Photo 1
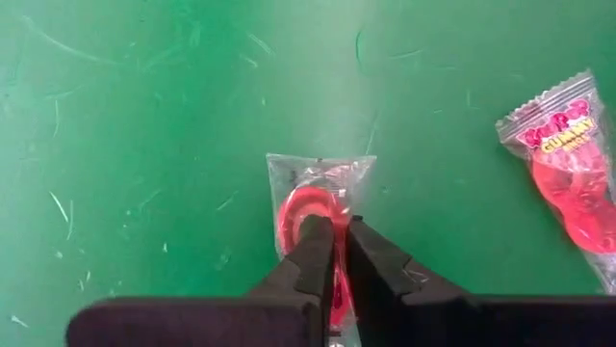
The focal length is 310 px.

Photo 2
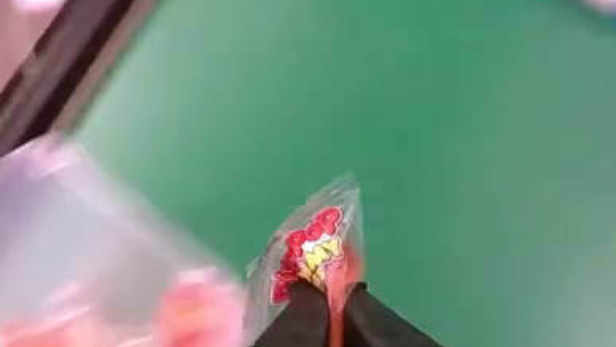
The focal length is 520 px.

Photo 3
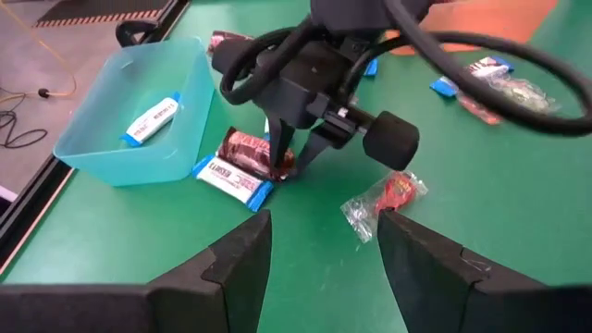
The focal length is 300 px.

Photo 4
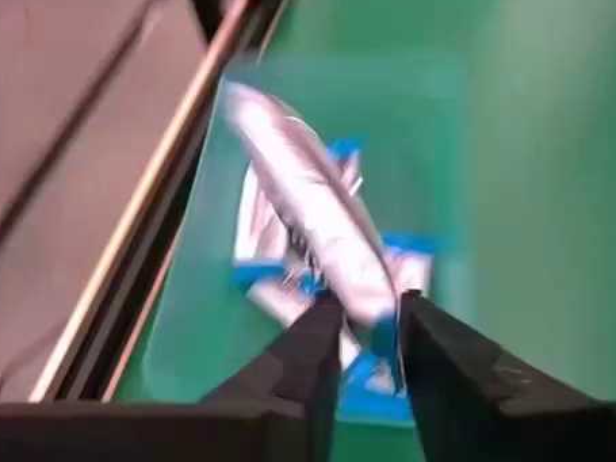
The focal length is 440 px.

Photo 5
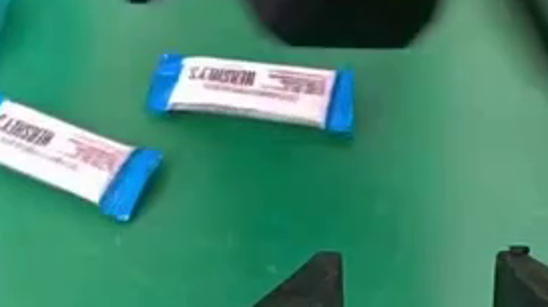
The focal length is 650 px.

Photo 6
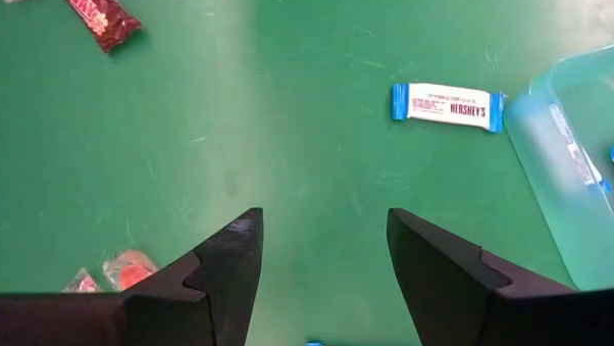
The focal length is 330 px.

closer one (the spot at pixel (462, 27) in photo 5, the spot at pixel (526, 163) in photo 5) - The spot at pixel (526, 163) in photo 5
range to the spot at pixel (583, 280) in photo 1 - 12.0 centimetres
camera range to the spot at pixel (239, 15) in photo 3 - 52.9 centimetres
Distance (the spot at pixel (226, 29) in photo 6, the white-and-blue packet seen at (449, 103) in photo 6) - 20.4 centimetres
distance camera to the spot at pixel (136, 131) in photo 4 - 154.4 centimetres
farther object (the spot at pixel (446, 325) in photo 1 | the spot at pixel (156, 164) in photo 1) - The spot at pixel (156, 164) in photo 1
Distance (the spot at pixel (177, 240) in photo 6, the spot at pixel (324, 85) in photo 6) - 17.7 centimetres
